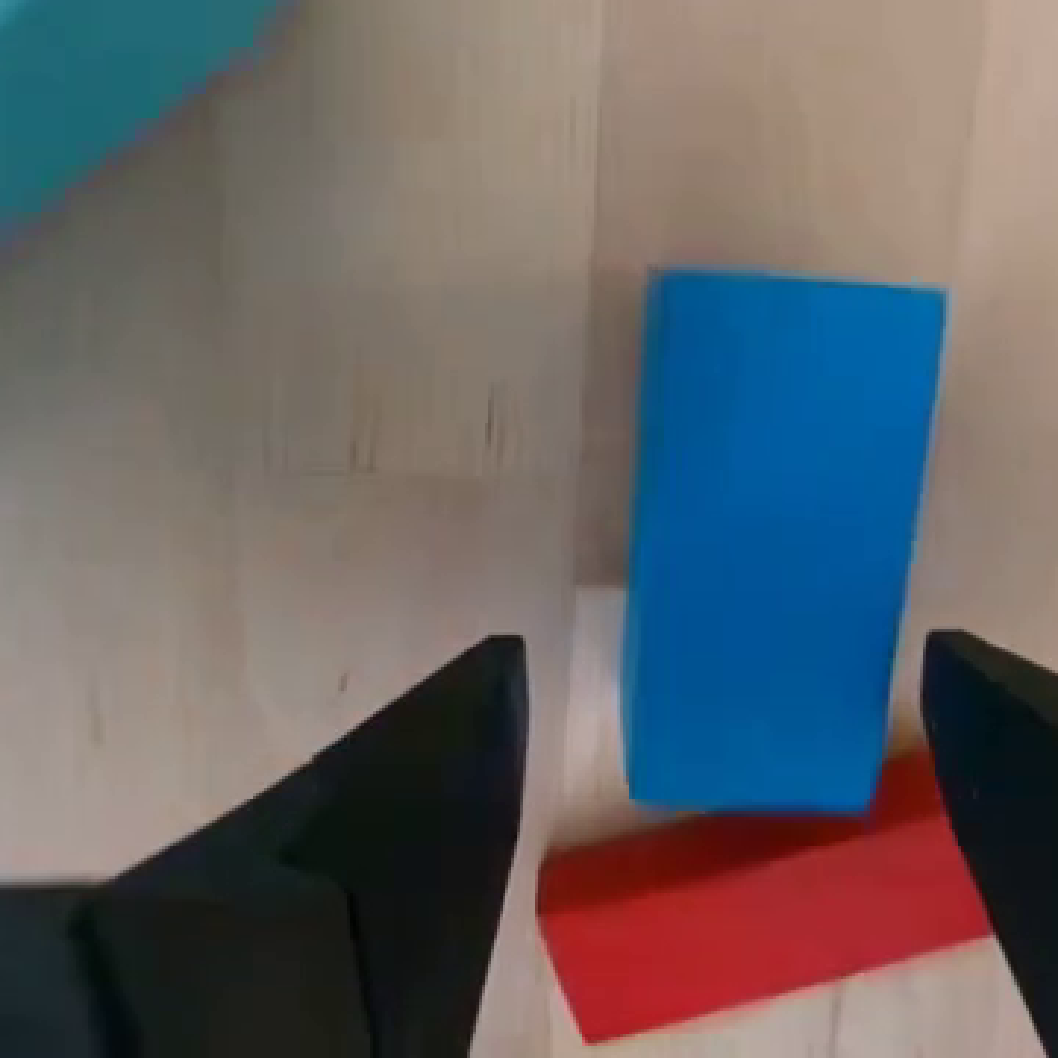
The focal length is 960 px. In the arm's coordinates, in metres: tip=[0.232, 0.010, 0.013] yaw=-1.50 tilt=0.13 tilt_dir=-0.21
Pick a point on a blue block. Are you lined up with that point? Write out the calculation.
Blue block: pixel (783, 545)
Where the gripper would land: (715, 687)
Offset right in the image ≈ 0.007 m
Offset up in the image ≈ 0.017 m
Image right, in the arm's axes = (cos(yaw), sin(yaw)) = (cos(-1.50), sin(-1.50)) = (0.071, -0.997)
Image up, in the arm's axes = (-sin(yaw), cos(yaw)) = (0.997, 0.071)
Move = offset right · image right + offset up · image up = 0.007 · (0.071, -0.997) + 0.017 · (0.997, 0.071) = (0.017, -0.006) m
Goal = tip + move = (0.232, 0.010) + (0.017, -0.006) = (0.249, 0.004) m
Length of the move = √(0.017² + (-0.006)²) = 0.018 m
Lined up (within 0.02 m)? 0.018 < 0.02, so yes
